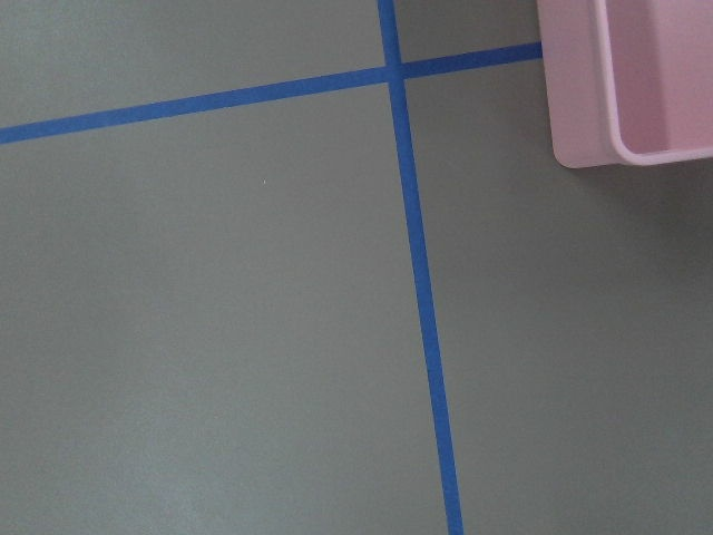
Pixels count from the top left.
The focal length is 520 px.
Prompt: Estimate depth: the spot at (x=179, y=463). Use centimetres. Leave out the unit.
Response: 35.3

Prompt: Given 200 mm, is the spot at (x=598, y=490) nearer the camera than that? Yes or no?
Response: No.

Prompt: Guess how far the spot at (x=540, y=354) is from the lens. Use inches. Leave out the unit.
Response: 13.2

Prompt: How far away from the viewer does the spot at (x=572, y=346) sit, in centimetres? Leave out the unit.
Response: 33.4

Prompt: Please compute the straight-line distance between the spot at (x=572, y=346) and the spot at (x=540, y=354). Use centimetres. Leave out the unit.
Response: 2.1

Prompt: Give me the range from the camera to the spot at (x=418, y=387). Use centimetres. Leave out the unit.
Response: 34.1

